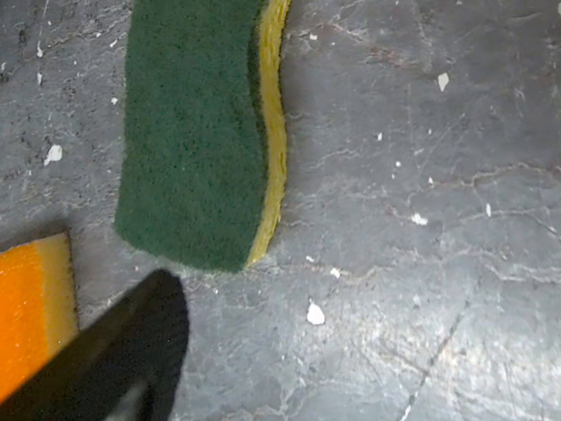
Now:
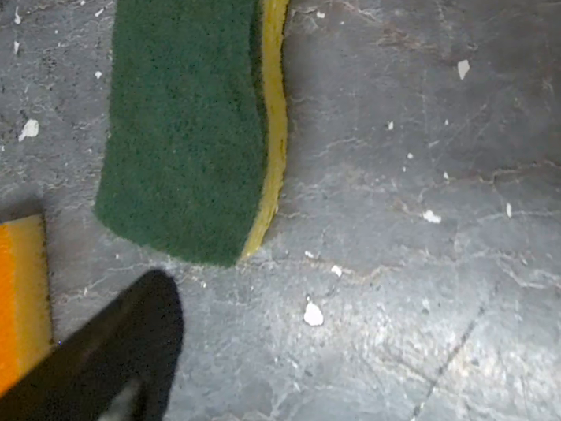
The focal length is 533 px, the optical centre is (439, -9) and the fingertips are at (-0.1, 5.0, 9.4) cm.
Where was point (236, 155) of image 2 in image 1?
[239, 170]
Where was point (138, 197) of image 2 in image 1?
[152, 212]
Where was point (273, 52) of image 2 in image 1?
[270, 73]
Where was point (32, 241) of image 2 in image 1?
[59, 257]
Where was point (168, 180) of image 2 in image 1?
[178, 195]
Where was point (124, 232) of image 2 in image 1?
[141, 245]
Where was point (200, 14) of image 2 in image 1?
[203, 42]
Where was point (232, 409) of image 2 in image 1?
[244, 405]
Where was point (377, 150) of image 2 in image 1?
[368, 160]
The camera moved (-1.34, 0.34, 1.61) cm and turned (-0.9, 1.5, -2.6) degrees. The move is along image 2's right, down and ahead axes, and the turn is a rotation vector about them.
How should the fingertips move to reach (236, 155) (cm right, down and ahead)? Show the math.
Match in image 1: (239, 170)
Lens distortion: small
Without the rotation = (239, 170) rotated by (0.9, -1.5, 2.6) degrees = (216, 153)
Shift in x = 216 - 236 = -20 px
Pixels from centre = 216 - 439 = -223 px
Depth = (focal length * move right - pixels from centre * move ahead) / shift = (533 * (-1.34) - (-223) * 1.61) / (-20) = (-714.22 - (-359.03)) / (-20) = -355.19 / (-20) = 17.8 cm
Right of the camera ≈ -6.7 cm
Down from the camera ≈ 5.1 cm
Offset = (right, down, depth) - fingertips = (-6.7, 5.1, 17.8) - (-0.1, 5.0, 9.4) = (-6.6, 0.1, 8.4) cm
Between the fingers? no
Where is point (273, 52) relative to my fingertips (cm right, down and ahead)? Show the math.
Match in image 1: (270, 73)
Lens distortion: small
Without the rotation = (270, 73) rotated by (0.9, -1.5, 2.6) degrees = (252, 57)
Shift in x = 252 - 273 = -21 px
Pixels from centre = 252 - 439 = -187 px
Depth = (focal length * move right - pixels from centre * move ahead) / shift = (533 * (-1.34) - (-187) * 1.61) / (-21) = (-714.22 - (-301.07)) / (-21) = -413.15 / (-21) = 19.7 cm
Right of the camera ≈ -6.1 cm
Down from the camera ≈ 2.1 cm
Offset = (right, down, depth) - fingertips = (-6.1, 2.1, 19.7) - (-0.1, 5.0, 9.4) = (-6.0, -2.9, 10.3) cm
Between the fingers? no
